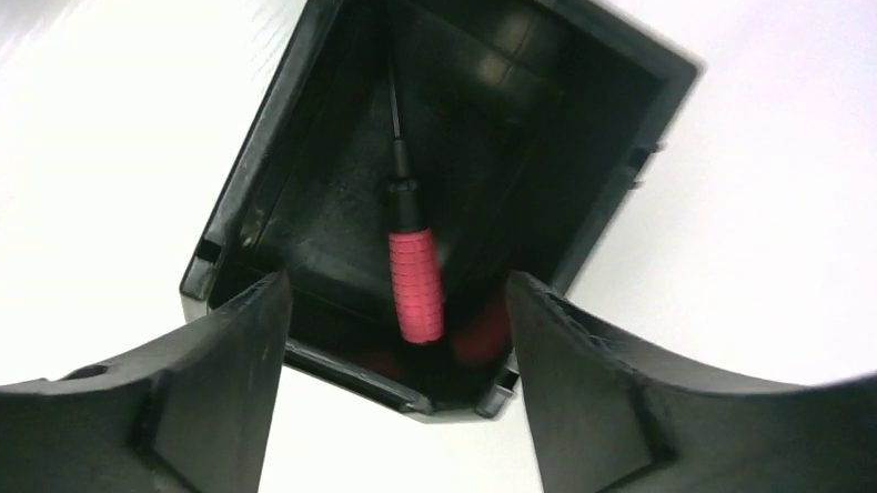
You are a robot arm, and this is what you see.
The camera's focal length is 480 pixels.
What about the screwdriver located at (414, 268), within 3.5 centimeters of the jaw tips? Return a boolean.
False

